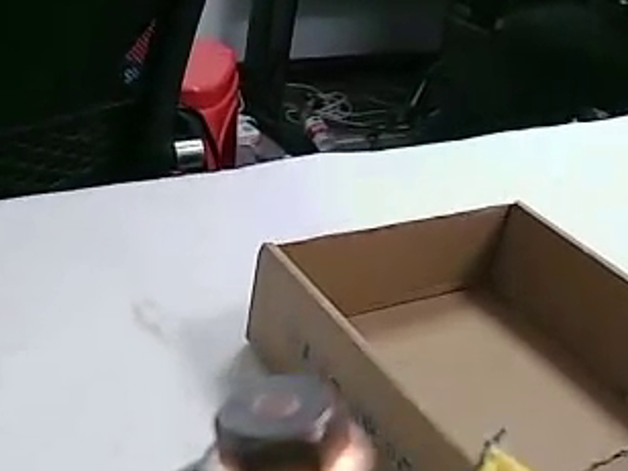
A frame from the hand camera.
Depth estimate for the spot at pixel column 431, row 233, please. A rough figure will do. About 44 centimetres.
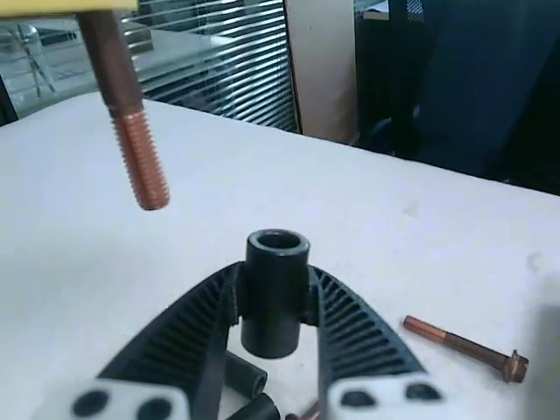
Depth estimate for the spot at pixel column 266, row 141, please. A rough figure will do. About 52 centimetres.
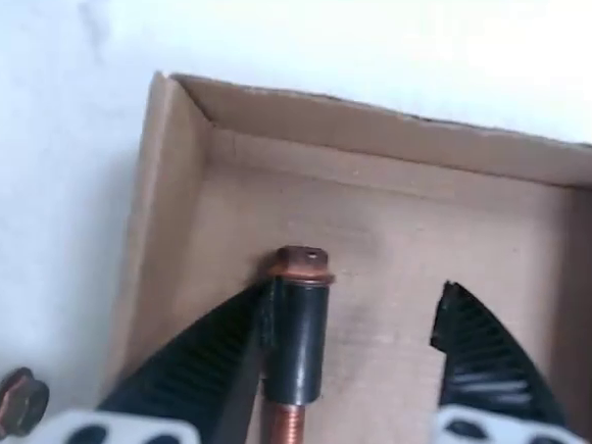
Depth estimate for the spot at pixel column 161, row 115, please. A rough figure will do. About 10 centimetres.
